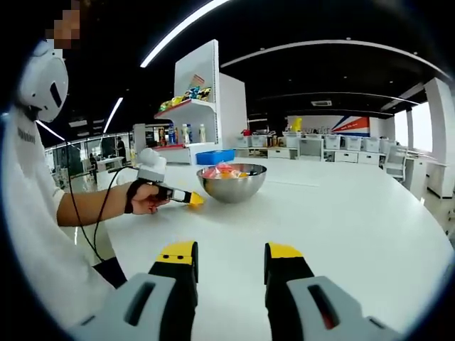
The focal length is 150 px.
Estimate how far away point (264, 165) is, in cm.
97.3
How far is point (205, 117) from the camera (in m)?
1.356
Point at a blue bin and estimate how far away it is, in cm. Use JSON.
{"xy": [215, 156], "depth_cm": 108.4}
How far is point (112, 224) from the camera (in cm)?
27.5
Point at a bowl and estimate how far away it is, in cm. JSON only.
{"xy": [231, 191], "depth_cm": 35.1}
